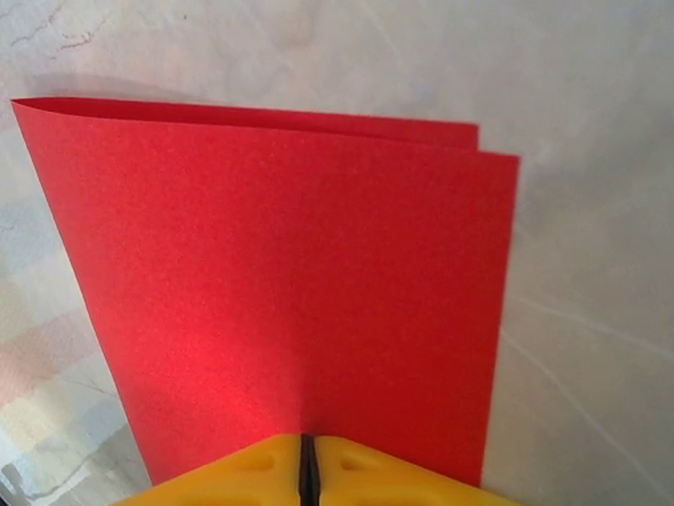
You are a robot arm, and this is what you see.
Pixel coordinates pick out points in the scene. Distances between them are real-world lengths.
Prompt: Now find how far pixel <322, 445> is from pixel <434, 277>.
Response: roughly 0.037 m

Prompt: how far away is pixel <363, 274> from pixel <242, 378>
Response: roughly 0.040 m

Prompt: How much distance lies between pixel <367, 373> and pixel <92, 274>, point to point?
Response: roughly 0.069 m

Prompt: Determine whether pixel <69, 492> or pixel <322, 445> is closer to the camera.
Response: pixel <322, 445>

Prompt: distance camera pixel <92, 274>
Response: roughly 0.111 m

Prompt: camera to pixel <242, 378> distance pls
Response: roughly 0.094 m

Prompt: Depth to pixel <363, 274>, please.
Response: roughly 0.067 m

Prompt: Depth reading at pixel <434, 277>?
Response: roughly 0.061 m

